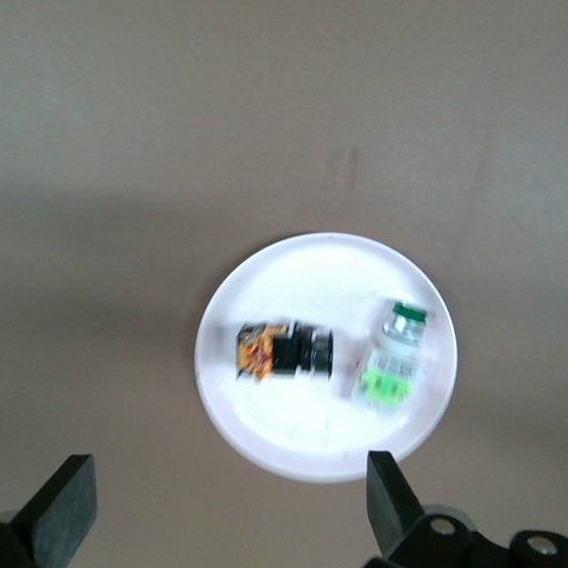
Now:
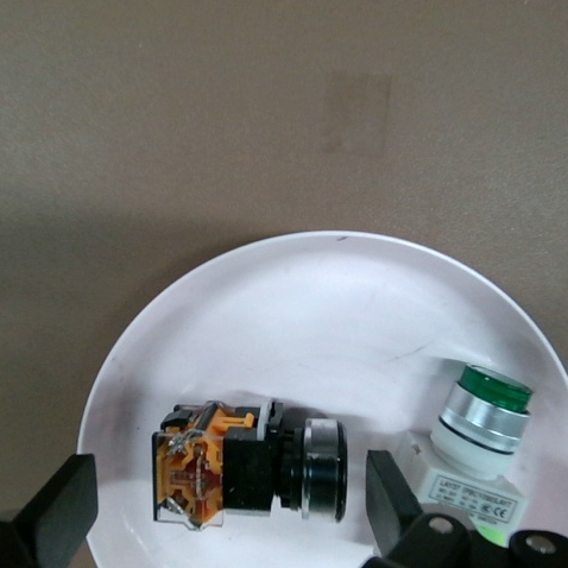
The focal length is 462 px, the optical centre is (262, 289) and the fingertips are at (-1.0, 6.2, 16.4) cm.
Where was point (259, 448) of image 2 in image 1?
[289, 342]
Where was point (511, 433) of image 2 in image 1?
[417, 334]
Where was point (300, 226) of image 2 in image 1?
[309, 229]
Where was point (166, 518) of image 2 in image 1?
[244, 376]
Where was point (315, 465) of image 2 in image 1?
[317, 350]
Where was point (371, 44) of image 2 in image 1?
[348, 131]
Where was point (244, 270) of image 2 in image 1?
[279, 253]
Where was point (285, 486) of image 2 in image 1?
[303, 361]
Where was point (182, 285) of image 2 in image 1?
[248, 262]
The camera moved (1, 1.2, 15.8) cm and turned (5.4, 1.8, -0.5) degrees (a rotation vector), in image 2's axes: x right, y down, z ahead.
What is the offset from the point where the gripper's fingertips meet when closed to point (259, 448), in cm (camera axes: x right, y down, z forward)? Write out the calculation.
Match in image 1: (289, 342)
Lens distortion: small
Without the rotation = (289, 342) rotated by (-5.4, -1.8, 0.5) degrees = (274, 387)
Shift in y = 387 - 448 = -61 px
Pixels from centre = 387 - 289 = 98 px
Depth = (focal length × move down - pixels from centre × move ahead) / shift = (462 × 1.2 - 98 × 15.8) / (-61) = (554.4 - 1548.4) / (-61) = -994 / (-61) = 16.3 cm
Right of the camera = (x - centre x) × depth / focal length = (259 - 262) × 16.3 / 462 = -0.1 cm
Down from the camera = (y - centre y) × depth / focal length = (448 - 289) × 16.3 / 462 = 5.6 cm
Offset = (right, down, depth) - fingertips = (-0.1, 5.6, 16.3) - (-1.0, 6.2, 16.4) = (0.9, -0.6, -0.1) cm
Between the fingers? yes
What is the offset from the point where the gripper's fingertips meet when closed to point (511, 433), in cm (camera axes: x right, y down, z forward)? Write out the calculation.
Match in image 1: (417, 334)
Lens distortion: small
Without the rotation = (417, 334) rotated by (-5.4, -1.8, 0.5) degrees = (402, 379)
Shift in x = 402 - 511 = -109 px
Pixels from centre = 402 - 262 = 140 px
Depth = (focal length × move right - pixels from centre × move ahead) / shift = (462 × 1 - 140 × 15.8) / (-109) = (462 - 2212) / (-109) = -1750 / (-109) = 16.1 cm
Right of the camera = (x - centre x) × depth / focal length = (511 - 262) × 16.1 / 462 = 8.7 cm
Down from the camera = (y - centre y) × depth / focal length = (433 - 289) × 16.1 / 462 = 5.0 cm
Offset = (right, down, depth) - fingertips = (8.7, 5.0, 16.1) - (-1.0, 6.2, 16.4) = (9.7, -1.2, -0.3) cm
Between the fingers? no
